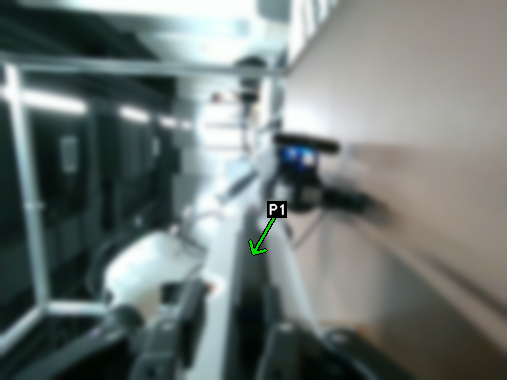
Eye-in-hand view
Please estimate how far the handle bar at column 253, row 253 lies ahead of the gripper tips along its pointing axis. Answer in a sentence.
Depth-wise, along the approach, the handle bar at column 253, row 253 lies in front of the fingers by 0.030 m.
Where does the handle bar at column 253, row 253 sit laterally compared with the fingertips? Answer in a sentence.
In the left-right direction, the handle bar at column 253, row 253 is displaced from the claw by 0.010 m to the right.
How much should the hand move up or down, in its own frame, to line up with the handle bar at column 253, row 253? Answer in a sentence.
On the wrist cam picture, the handle bar at column 253, row 253 is away from where the fingers aim, vertically, by 0.017 m up.
